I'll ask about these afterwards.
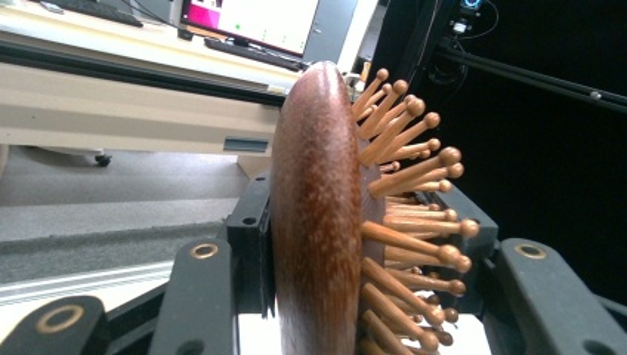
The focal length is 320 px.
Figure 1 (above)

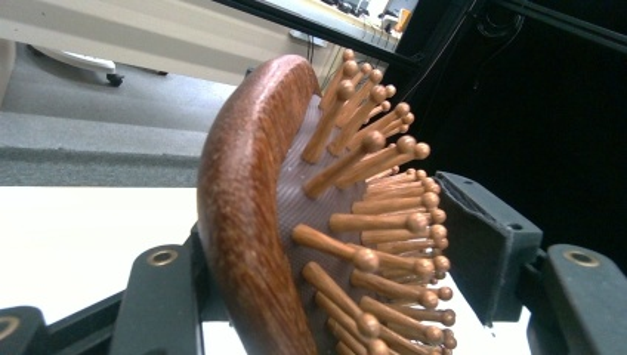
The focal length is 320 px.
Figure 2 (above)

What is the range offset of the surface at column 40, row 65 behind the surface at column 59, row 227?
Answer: approximately 116.6cm
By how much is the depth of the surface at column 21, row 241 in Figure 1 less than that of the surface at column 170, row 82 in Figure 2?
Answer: 69.5cm
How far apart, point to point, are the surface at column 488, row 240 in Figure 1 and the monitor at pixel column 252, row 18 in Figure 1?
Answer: approximately 164.9cm
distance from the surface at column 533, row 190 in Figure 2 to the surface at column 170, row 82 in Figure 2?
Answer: approximately 179.6cm
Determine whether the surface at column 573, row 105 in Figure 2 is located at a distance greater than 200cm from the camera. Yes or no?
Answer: no
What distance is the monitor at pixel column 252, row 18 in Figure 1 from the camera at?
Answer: approximately 150.3cm
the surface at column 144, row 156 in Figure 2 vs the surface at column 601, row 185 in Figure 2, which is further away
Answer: the surface at column 144, row 156 in Figure 2
